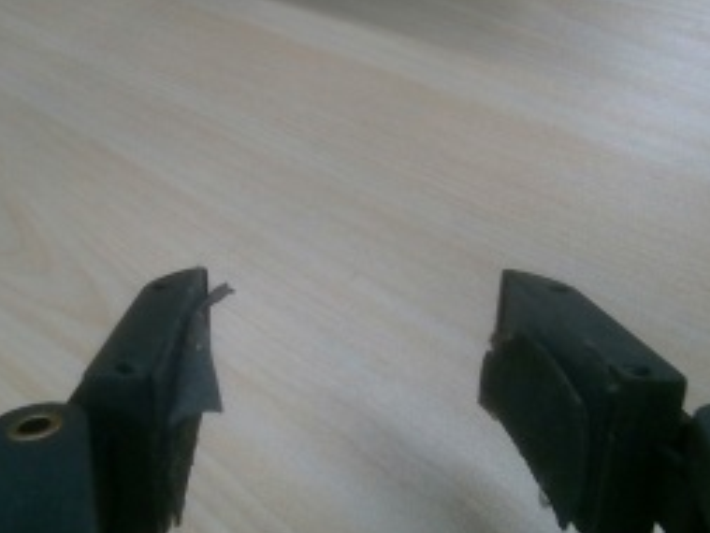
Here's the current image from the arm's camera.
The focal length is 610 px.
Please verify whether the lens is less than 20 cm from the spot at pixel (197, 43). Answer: No
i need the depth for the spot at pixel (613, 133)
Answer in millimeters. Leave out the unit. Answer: 191
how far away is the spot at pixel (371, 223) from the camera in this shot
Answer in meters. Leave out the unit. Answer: 0.179
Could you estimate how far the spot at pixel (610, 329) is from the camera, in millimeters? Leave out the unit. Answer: 82
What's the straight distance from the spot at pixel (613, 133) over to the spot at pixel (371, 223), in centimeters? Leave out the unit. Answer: 7.9
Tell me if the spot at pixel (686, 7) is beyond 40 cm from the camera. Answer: No
